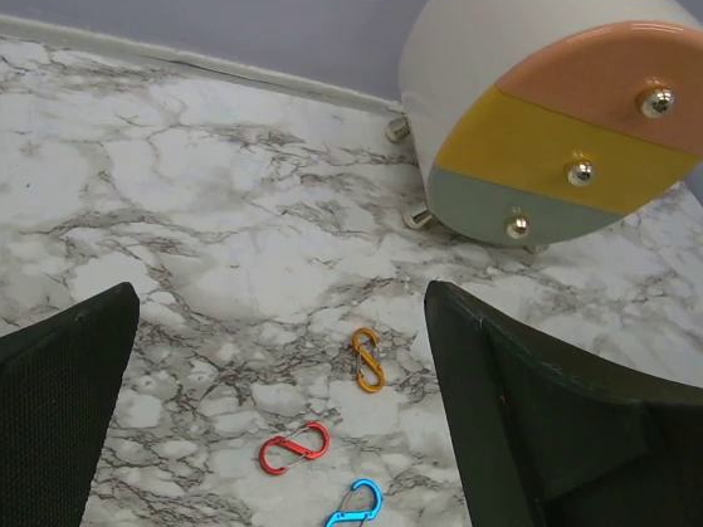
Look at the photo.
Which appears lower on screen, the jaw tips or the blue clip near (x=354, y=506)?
the blue clip near (x=354, y=506)
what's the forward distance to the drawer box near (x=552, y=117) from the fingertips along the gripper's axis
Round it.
around 8 inches
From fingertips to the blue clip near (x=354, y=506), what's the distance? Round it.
around 9 inches
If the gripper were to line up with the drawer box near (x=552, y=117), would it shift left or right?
right
